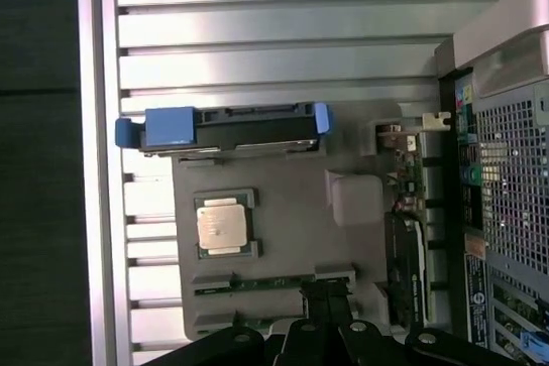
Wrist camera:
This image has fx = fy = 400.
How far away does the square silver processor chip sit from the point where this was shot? 35.2 cm
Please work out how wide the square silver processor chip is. 4.3 cm
